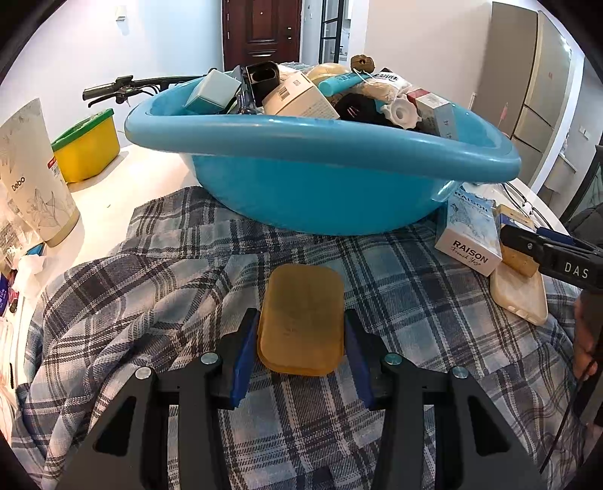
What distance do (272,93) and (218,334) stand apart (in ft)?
0.676

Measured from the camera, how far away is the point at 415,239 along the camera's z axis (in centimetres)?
17.0

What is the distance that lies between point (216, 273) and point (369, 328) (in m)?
0.099

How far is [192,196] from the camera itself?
0.181m

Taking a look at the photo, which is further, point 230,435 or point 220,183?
point 220,183

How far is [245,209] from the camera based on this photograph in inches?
5.75

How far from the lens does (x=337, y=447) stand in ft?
0.273

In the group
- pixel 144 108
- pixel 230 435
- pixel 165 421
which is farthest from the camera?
pixel 144 108

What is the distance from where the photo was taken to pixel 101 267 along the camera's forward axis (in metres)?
0.116

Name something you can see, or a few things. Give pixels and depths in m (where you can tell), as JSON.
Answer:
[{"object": "blue basin", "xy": [320, 189], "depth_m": 0.106}, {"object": "white bag", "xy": [34, 177]}, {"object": "yellow tub", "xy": [89, 151]}, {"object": "plaid shirt", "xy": [151, 287], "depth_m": 0.130}]

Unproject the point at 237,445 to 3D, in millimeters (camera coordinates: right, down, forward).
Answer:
(-31, 93, 81)

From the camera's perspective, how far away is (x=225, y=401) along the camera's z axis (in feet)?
0.199

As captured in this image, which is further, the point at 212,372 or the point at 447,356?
the point at 447,356

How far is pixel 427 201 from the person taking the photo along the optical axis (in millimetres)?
122

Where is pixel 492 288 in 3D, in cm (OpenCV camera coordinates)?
(14.6, 2.5, 13.1)

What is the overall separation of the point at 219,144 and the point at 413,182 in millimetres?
86

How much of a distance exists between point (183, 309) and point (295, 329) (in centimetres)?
6.7

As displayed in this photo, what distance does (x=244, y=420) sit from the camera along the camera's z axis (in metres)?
0.091
